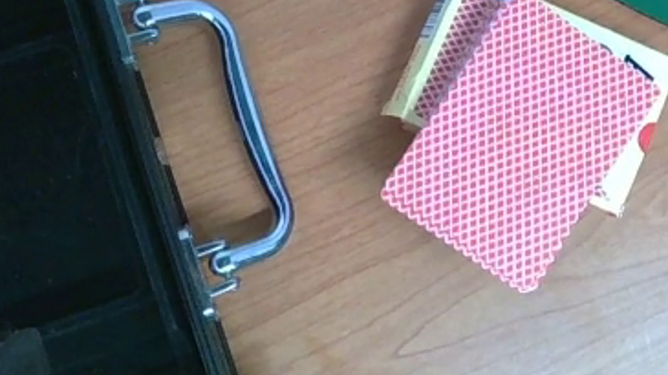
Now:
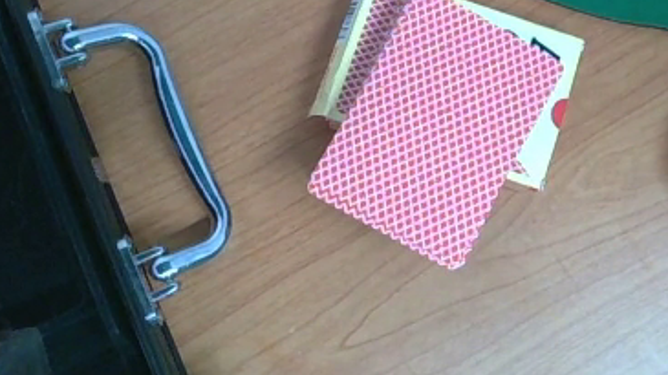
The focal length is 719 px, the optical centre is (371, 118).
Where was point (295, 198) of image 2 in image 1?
[359, 198]
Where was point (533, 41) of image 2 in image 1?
[627, 58]
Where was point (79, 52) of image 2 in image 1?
[151, 28]
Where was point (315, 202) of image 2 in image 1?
[381, 205]
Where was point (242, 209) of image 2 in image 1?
[304, 204]
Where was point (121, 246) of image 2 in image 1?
[183, 236]
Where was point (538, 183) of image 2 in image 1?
[617, 208]
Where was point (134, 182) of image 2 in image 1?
[195, 165]
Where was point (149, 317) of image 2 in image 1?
[206, 312]
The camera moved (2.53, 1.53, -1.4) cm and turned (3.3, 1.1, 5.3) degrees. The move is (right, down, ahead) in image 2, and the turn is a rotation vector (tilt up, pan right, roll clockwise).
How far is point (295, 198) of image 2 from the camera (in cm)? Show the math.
Same point in image 1: (359, 198)
Lens distortion: small
Without the rotation = (359, 198) rotated by (-3.3, -1.1, -5.3) degrees = (354, 242)
Parallax in x = 354 - 295 = 59 px
Pixels from centre = 354 - 371 = -17 px
Depth = (focal length * move right - pixels from centre * move ahead) / parallax = (719 * 2.53 - (-17) * (-1.4)) / 59 = (1819.07 - 23.8) / 59 = 1795.27 / 59 = 30.4 cm
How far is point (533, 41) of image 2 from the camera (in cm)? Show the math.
Same point in image 1: (627, 58)
Lens distortion: small
Without the rotation = (627, 58) rotated by (-3.3, -1.1, -5.3) degrees = (606, 77)
Parallax in x = 606 - 533 = 73 px
Pixels from centre = 606 - 371 = 235 px
Depth = (focal length * move right - pixels from centre * move ahead) / parallax = (719 * 2.53 - 235 * (-1.4)) / 73 = (1819.07 - (-329)) / 73 = 2148.07 / 73 = 29.4 cm
